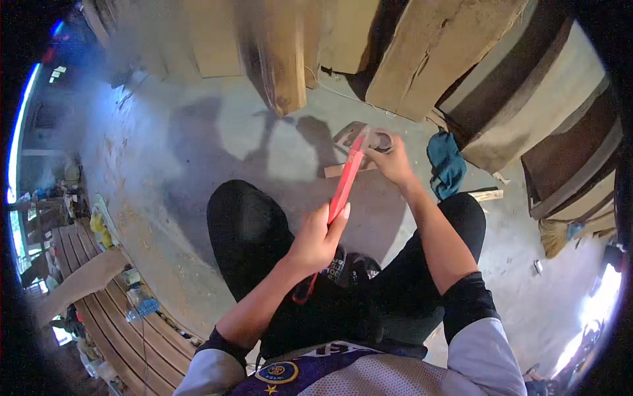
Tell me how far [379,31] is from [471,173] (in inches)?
22.57

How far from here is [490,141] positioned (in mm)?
451

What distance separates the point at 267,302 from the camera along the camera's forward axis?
28.6 cm

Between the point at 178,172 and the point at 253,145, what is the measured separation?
0.45 metres

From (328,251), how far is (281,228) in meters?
0.16

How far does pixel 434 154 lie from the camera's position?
63.1 centimetres

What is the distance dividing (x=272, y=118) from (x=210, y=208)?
461 millimetres

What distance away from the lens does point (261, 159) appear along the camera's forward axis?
72.6 cm

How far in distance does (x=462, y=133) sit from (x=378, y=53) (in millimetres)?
385

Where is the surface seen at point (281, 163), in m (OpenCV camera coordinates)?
(-0.142, -0.134, 0.709)

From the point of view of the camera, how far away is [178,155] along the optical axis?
2.600 feet

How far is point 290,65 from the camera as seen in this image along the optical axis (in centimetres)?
46.8

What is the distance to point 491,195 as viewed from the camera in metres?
0.58

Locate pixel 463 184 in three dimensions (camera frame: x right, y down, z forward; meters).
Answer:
(0.530, -0.063, 0.621)

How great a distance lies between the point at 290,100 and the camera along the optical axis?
598mm

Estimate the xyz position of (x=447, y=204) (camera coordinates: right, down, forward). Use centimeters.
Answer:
(27.3, 0.7, 38.1)

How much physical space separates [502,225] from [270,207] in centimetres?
89.7

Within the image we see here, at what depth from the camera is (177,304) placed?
0.83 metres
